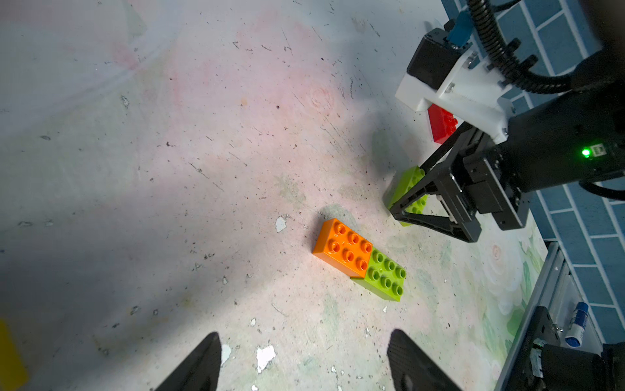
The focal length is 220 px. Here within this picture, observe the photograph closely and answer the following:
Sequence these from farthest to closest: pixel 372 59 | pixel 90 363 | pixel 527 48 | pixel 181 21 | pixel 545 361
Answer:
pixel 527 48, pixel 545 361, pixel 372 59, pixel 181 21, pixel 90 363

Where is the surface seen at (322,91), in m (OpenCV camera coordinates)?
(0.018, -0.119, 0.238)

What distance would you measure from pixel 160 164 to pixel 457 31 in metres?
0.23

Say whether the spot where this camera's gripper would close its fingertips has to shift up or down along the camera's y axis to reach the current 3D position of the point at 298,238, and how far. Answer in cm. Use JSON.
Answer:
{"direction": "up", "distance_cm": 2.6}

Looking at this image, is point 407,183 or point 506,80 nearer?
point 506,80

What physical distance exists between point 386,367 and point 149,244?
0.736 feet

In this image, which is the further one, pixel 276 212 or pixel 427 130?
pixel 427 130

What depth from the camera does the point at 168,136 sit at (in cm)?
15.9

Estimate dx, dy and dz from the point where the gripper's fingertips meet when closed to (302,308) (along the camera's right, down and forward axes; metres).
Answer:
(-0.003, 0.026, 0.086)

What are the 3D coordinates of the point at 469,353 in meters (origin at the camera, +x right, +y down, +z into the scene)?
(0.206, 0.169, 0.273)

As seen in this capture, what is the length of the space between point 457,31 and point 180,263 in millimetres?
244

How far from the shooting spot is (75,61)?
0.468 ft

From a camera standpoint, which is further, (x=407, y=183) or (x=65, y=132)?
(x=407, y=183)

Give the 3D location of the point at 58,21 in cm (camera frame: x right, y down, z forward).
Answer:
(-16.0, -11.5, 14.3)

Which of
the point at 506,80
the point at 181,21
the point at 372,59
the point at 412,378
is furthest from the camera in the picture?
the point at 372,59

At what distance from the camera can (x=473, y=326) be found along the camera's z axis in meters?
0.29

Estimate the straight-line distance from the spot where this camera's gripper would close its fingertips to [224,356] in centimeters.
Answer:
8.8

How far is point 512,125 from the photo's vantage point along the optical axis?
168 mm

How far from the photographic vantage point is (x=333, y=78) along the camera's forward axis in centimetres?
25.1

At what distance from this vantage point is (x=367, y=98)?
0.27 m

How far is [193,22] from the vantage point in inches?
7.31

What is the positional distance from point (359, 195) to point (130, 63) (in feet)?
0.71

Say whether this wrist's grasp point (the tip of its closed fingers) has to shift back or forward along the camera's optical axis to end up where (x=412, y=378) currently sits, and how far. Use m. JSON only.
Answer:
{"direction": "back", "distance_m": 0.023}

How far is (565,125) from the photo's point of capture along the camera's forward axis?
0.462ft

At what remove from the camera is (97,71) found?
14.7 centimetres

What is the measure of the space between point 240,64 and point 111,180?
0.14 meters

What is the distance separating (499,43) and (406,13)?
0.30m
